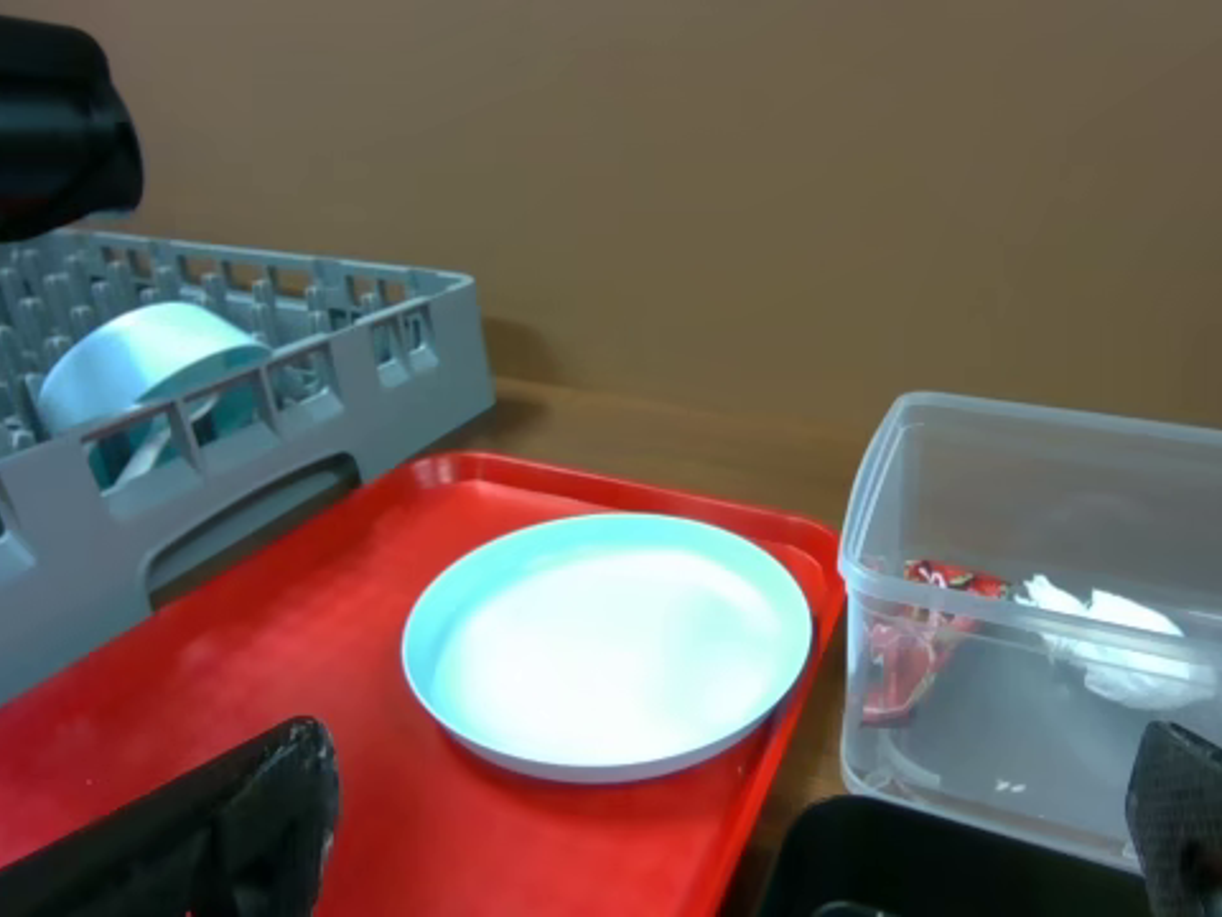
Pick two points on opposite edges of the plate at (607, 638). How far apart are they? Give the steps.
True span: about 18.1 cm
Edge pixels: (403, 648), (808, 648)
Apparent span = 808 - 403 = 405 px
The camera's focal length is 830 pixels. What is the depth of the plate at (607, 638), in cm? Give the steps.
Depth = focal length * true span / apparent span = 830 * 18.1 / 405 = 37.1 cm
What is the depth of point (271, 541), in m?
0.466
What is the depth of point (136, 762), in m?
0.321
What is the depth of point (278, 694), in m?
0.357
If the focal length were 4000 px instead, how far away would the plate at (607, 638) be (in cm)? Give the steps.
Depth = focal length * true span / apparent span = 4000 * 18.1 / 405 = 178.8 cm
